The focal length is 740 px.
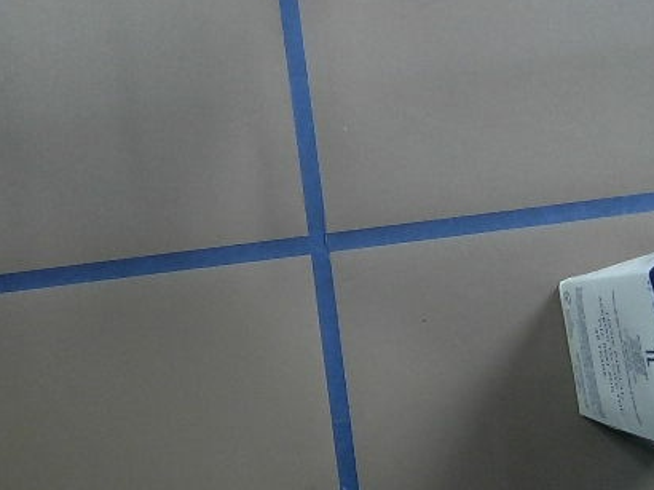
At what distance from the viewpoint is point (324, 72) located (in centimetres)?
39.0

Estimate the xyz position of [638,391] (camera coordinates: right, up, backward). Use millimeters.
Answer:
(126, -59, -294)

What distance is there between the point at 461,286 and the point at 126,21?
0.220m

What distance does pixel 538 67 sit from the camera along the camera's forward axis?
0.389m

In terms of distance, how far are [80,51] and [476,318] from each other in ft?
0.807

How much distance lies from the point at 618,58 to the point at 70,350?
319mm

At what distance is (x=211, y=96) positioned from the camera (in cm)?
39.0

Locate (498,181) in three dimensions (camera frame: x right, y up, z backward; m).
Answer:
(0.088, 0.033, -0.385)

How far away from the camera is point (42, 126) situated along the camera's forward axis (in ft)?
1.278

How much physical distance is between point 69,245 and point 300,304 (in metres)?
0.123

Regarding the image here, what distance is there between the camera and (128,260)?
38.4 cm

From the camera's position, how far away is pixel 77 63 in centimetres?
39.2

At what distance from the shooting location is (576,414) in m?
0.375

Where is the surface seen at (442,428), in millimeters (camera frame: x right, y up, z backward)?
(59, -94, -375)

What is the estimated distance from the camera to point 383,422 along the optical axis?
14.79 inches

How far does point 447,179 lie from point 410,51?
0.068m

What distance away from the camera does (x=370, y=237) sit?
0.384 metres

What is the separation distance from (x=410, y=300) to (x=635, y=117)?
14.9cm
